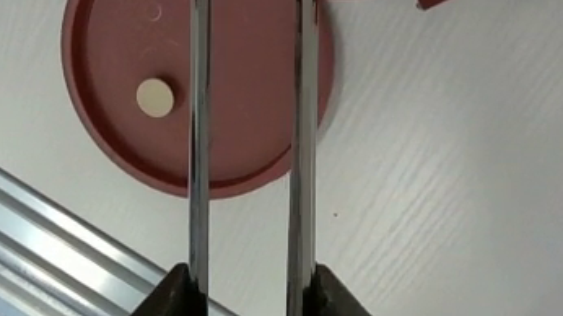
The red lid located at (127, 13) lies ahead of the gripper tips, along the gripper axis, by 20.2 cm.
The left-right offset of the red lid located at (127, 13) with respect to the end effector is 6.4 cm to the left.
